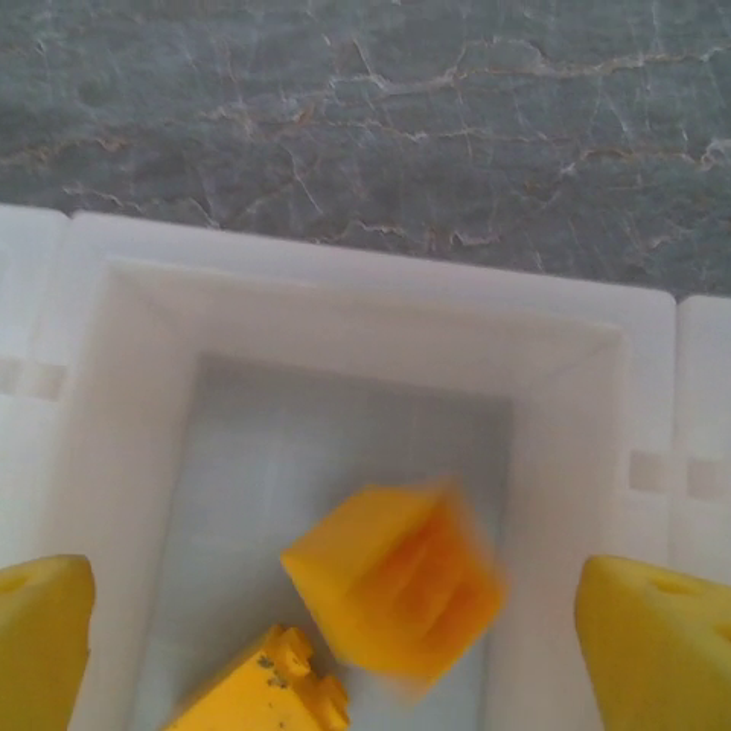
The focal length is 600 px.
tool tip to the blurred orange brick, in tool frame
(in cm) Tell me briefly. Should be 1.3 cm right, 2.9 cm down and 2.7 cm forward.
